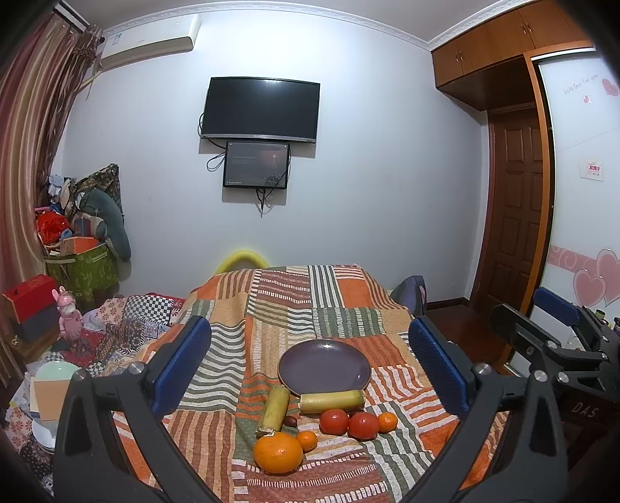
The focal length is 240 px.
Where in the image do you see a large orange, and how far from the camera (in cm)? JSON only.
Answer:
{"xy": [278, 453], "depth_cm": 21.1}

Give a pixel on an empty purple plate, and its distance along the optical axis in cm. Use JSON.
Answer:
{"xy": [324, 365], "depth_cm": 47.2}

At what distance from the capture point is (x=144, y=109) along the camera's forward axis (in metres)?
1.113

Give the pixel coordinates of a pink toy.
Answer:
[70, 317]

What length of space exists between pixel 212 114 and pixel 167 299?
1087mm

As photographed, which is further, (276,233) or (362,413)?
(276,233)

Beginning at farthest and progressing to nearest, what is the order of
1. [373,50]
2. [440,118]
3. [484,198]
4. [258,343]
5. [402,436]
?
[484,198] → [440,118] → [373,50] → [258,343] → [402,436]

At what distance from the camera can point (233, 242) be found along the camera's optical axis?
4.831 feet

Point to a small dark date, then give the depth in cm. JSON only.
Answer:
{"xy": [291, 421], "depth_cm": 30.4}

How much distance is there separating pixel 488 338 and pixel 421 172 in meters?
1.491

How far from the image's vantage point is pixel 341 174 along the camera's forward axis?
1521 millimetres

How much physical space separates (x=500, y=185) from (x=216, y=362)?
2384mm

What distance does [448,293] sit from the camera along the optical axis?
6.567 ft

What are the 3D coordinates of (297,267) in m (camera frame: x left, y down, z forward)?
(0.052, 0.068, 0.913)

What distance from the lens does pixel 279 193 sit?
4.813 feet

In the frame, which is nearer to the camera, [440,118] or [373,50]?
[373,50]

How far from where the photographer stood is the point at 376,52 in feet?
4.378

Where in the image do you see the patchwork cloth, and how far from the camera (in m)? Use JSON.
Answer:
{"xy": [295, 306], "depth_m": 0.714}

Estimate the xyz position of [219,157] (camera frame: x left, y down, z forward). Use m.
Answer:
(0.567, -0.573, 1.330)

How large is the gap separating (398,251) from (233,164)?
52.16 inches

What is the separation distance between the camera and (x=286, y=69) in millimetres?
1267

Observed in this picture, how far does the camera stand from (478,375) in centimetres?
6.2
